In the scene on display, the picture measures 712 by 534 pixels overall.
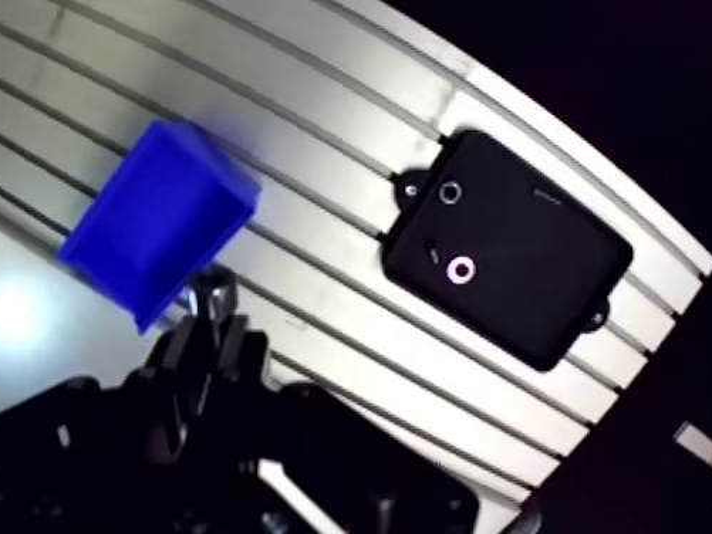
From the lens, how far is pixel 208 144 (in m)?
0.427

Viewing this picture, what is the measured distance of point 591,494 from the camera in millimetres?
1763

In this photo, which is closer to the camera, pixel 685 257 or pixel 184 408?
pixel 184 408

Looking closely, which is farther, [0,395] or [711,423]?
[711,423]

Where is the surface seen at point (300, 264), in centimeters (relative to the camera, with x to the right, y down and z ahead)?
(-4.9, -0.2, 48.2)

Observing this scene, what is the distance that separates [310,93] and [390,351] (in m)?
0.245

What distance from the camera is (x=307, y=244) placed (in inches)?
18.78

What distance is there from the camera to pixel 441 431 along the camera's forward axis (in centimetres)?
53.8

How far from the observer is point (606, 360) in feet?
1.684

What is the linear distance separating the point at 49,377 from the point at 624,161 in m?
1.377

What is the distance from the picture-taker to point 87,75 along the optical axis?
1.405 feet

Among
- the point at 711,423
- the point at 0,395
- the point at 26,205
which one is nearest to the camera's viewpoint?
the point at 26,205

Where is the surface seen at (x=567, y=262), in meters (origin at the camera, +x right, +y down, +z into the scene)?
(0.195, -0.005, 0.476)

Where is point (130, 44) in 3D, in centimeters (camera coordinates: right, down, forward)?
(-19.3, -19.6, 41.7)

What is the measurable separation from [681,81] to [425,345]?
123.0 centimetres

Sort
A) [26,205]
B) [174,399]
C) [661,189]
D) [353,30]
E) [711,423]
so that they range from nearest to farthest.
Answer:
[174,399], [353,30], [26,205], [661,189], [711,423]

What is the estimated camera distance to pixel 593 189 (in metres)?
0.460

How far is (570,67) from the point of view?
4.008 ft

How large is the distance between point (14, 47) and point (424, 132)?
1.286 ft

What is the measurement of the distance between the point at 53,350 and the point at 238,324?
1.437 ft

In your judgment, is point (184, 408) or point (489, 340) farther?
point (489, 340)

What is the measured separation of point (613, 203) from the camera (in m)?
0.466

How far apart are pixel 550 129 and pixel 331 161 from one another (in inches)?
7.62
